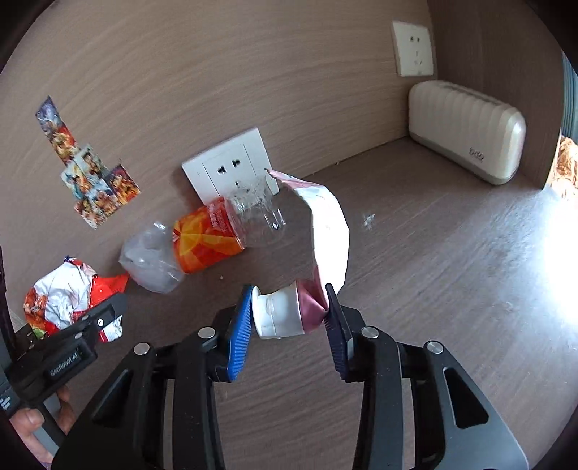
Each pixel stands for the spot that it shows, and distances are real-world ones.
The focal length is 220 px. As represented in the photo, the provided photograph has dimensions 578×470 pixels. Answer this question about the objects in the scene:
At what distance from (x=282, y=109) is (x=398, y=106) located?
6.97 inches

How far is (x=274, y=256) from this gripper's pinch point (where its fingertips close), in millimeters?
74

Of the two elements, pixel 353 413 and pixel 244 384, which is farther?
pixel 244 384

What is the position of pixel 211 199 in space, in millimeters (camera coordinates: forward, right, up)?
(226, -82, 42)

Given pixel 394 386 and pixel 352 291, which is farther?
pixel 352 291

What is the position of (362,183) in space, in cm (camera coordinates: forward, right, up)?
(23.6, 8.4, 6.1)

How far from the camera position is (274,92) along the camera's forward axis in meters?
0.189

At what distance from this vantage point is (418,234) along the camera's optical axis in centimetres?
17.2

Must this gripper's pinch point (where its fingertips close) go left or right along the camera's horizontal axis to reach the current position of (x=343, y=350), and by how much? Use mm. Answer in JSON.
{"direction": "right", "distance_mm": 18}

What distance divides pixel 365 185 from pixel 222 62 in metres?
0.197

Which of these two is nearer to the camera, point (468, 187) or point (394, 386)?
point (394, 386)

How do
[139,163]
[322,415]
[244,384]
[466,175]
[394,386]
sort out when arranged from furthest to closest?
[466,175], [139,163], [244,384], [322,415], [394,386]

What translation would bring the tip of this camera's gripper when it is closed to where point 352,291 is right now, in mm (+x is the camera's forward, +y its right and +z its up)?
(28, 46, -3)

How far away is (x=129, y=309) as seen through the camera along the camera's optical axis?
0.199 meters

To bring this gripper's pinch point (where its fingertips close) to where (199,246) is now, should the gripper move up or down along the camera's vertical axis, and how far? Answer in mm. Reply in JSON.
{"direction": "up", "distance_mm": 30}

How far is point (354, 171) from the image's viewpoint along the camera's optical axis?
255 millimetres

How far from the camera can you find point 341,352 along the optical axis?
71 mm

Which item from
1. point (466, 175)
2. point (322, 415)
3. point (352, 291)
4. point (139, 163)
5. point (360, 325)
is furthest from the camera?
point (466, 175)

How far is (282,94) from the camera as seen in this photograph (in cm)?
19.3

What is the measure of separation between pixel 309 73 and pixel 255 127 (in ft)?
0.276

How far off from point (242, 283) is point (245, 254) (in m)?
0.033

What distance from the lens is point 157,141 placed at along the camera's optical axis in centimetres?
17.3

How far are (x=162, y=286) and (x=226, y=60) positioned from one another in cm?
22.7

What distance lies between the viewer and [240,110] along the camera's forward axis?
189mm

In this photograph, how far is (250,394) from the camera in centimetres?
12.1

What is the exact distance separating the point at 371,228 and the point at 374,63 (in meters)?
0.210

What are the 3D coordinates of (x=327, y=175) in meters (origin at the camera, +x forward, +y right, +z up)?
(0.262, 0.048, 0.076)
